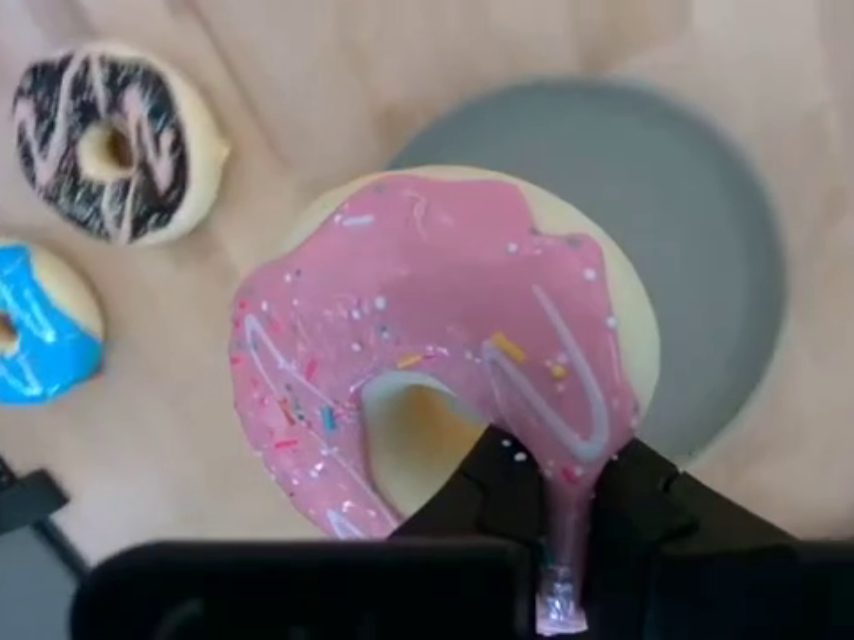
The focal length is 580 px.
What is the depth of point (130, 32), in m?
0.248
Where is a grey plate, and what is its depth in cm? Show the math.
Pixel: (586, 136)
Edge pixels: (501, 91), (762, 373)
Apparent size = √((762 − 501)² + (373 − 91)²) = 384 px
Physical size ≈ 18.2 cm
Depth = focal length × physical size / apparent size = 580 × 18.2 / 384 = 27.5 cm
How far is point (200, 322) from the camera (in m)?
0.293
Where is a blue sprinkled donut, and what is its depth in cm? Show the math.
Pixel: (9, 304)
Edge pixels: (11, 239), (11, 402)
Apparent size = 402 − 239 = 163 px
Physical size ≈ 8.0 cm
Depth = focal length × physical size / apparent size = 580 × 8.0 / 163 = 28.5 cm
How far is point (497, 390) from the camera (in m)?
0.087
